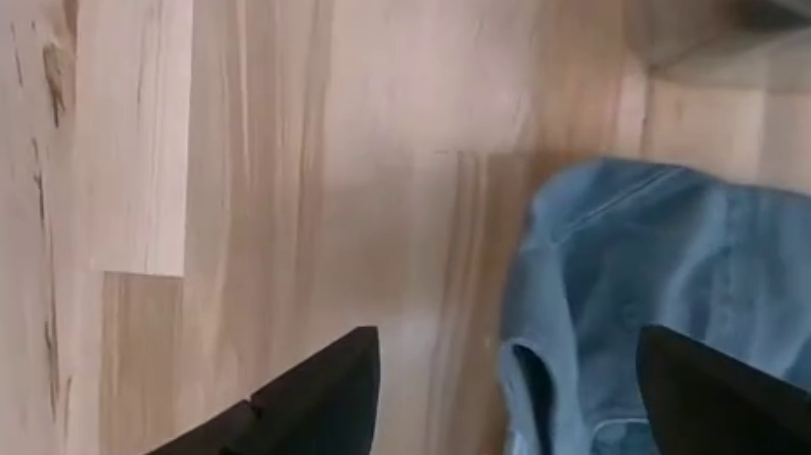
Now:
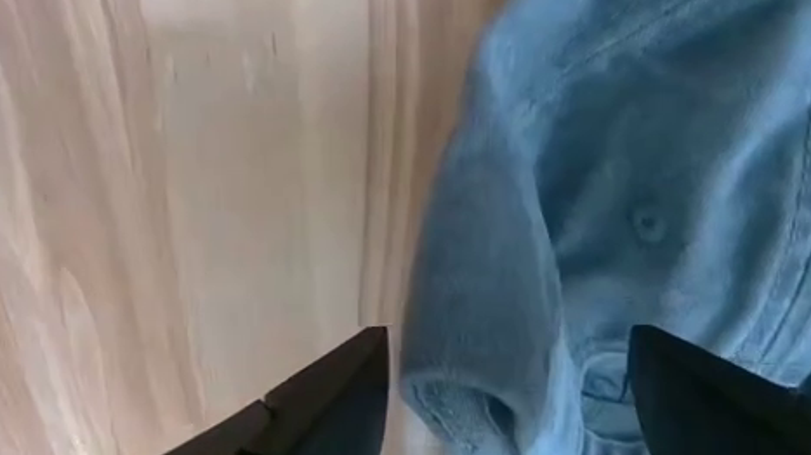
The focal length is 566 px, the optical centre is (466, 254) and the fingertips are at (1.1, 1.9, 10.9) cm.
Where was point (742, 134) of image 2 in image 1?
[681, 262]
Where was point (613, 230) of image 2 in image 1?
[608, 322]
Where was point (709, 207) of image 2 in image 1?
[665, 305]
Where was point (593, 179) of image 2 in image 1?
[594, 290]
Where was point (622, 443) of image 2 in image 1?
out of view
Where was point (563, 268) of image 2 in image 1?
[579, 346]
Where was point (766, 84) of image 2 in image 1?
[694, 233]
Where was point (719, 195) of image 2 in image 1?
[671, 298]
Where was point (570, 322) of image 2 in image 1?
[582, 391]
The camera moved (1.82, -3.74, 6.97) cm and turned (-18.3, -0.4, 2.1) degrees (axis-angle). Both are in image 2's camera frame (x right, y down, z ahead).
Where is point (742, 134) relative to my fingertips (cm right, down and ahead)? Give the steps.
In image 1: (681, 262)
Lens distortion: small
Corrected for the turn = (681, 262) rotated by (18.3, 0.4, -2.1) degrees = (693, 67)
Parallax in y = 67 - 134 = -67 px
Pixels from centre = 67 - 254 = -187 px
Depth = (focal length · move down - pixels from centre · move ahead) / parallax = (566 · (-3.74) - (-187) · 6.97) / (-67) = (-2116.84 - (-1303.39)) / (-67) = -813.45 / (-67) = 12.1 cm
Right of the camera = (x - centre x) · depth / focal length = (742 - 466) · 12.1 / 566 = 5.9 cm
Down from the camera = (y - centre y) · depth / focal length = (134 - 254) · 12.1 / 566 = -2.6 cm
Offset = (right, down, depth) - fingertips = (5.9, -2.6, 12.1) - (1.1, 1.9, 10.9) = (4.8, -4.5, 1.2) cm
Would closing now pinch that exact spot? no
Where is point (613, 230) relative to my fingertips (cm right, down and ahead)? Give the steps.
In image 1: (608, 322)
Lens distortion: small
Corrected for the turn = (608, 322) rotated by (18.3, 0.4, -2.1) degrees = (613, 134)
Parallax in y = 134 - 230 = -96 px
Pixels from centre = 134 - 254 = -120 px
Depth = (focal length · move down - pixels from centre · move ahead) / parallax = (566 · (-3.74) - (-120) · 6.97) / (-96) = (-2116.84 - (-836.4)) / (-96) = -1280.44 / (-96) = 13.3 cm
Right of the camera = (x - centre x) · depth / focal length = (613 - 466) · 13.3 / 566 = 3.5 cm
Down from the camera = (y - centre y) · depth / focal length = (230 - 254) · 13.3 / 566 = -0.6 cm
Offset = (right, down, depth) - fingertips = (3.5, -0.6, 13.3) - (1.1, 1.9, 10.9) = (2.4, -2.5, 2.4) cm
Would closing now pinch that exact spot? no
